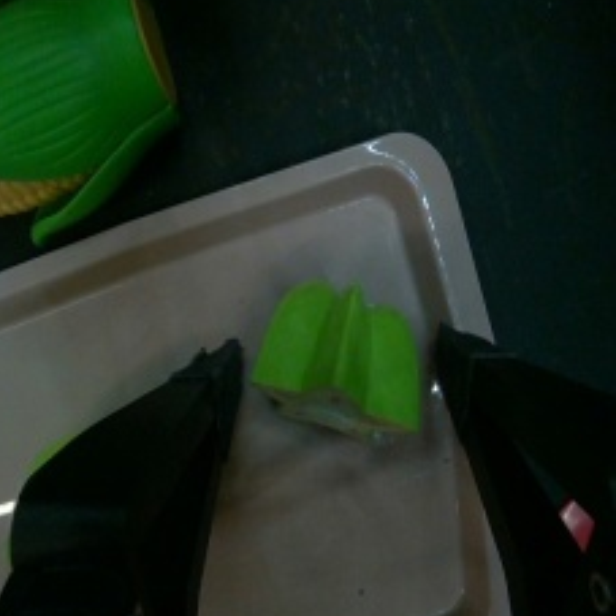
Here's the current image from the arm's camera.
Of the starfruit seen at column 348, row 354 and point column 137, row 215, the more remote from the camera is point column 137, row 215.
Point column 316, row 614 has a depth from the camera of 159 millimetres.
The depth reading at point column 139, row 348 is 150 millimetres.
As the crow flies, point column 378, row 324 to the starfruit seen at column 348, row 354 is 17 millimetres.
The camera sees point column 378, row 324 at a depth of 127 millimetres.
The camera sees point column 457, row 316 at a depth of 147 millimetres.
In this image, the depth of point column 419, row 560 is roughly 160 millimetres.
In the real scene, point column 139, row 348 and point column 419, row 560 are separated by 118 millimetres, point to point.
